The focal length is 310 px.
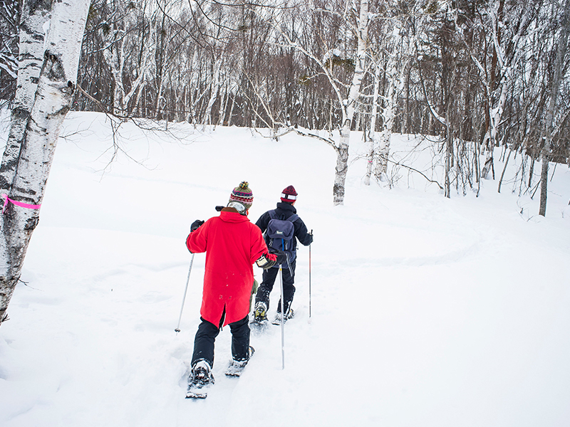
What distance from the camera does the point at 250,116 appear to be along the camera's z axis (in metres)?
21.7

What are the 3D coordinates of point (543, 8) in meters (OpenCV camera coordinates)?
(9.26, -7.37, 11.02)

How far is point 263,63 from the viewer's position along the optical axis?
1623 centimetres

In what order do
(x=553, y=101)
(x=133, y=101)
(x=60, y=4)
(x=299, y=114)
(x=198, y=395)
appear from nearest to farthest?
1. (x=60, y=4)
2. (x=198, y=395)
3. (x=553, y=101)
4. (x=133, y=101)
5. (x=299, y=114)

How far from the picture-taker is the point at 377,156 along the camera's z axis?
1231 centimetres

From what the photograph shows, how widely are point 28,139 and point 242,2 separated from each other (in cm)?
243

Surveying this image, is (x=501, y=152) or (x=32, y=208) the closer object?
(x=32, y=208)

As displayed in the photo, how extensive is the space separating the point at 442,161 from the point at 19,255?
49.6 ft

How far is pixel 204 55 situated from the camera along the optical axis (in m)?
18.9

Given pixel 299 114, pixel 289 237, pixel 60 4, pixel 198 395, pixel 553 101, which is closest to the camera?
pixel 60 4

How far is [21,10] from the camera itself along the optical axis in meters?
2.77

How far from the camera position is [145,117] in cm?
330

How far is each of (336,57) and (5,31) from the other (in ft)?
25.6

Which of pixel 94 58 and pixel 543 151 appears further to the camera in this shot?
pixel 94 58

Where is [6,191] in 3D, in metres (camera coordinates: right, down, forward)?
(-2.20, -0.18, 2.42)

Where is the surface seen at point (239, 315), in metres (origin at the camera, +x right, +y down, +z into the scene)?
(-0.37, 0.85, 2.55)

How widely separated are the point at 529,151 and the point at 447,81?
18.1 feet

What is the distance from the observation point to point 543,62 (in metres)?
10.8

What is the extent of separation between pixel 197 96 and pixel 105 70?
26.9 ft

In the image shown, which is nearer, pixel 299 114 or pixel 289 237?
pixel 289 237

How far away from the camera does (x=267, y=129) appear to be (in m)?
19.9

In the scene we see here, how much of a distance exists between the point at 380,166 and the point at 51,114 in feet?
36.4

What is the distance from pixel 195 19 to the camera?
2.96m
